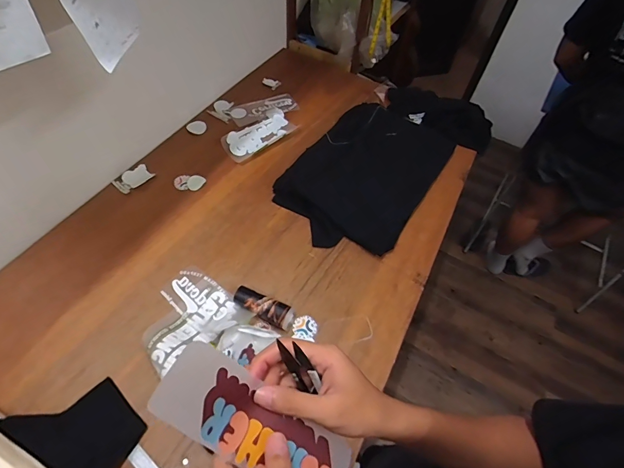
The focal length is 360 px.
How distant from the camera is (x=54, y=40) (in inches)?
31.89

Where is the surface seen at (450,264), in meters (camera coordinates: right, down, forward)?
(0.748, 0.163, 1.953)

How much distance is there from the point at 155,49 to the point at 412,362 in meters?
1.512

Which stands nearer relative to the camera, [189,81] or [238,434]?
[238,434]

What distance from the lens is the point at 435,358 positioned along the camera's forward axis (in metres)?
1.637

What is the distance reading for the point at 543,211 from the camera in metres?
1.534

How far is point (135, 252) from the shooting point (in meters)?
0.941

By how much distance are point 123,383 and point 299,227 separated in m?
0.534

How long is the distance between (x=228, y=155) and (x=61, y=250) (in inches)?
20.17

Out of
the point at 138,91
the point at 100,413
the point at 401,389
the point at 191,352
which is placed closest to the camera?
the point at 191,352

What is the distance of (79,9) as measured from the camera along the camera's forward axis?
0.475m

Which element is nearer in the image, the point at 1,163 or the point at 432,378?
the point at 1,163

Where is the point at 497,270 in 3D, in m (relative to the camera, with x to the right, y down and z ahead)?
(0.983, 0.191, 1.923)

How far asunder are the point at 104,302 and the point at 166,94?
62.2 cm

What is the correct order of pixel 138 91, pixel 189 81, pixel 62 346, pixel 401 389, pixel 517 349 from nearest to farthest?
1. pixel 62 346
2. pixel 138 91
3. pixel 189 81
4. pixel 401 389
5. pixel 517 349

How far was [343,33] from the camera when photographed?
132.4cm

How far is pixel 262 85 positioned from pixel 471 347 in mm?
1477

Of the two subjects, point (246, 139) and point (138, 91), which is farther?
point (246, 139)

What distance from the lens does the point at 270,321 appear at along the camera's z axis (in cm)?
82.7

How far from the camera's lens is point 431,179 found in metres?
1.154

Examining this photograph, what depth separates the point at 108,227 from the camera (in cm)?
97.9

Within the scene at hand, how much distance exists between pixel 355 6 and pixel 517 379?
5.575 feet

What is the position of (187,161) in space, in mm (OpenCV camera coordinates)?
(-379, -223, 1111)
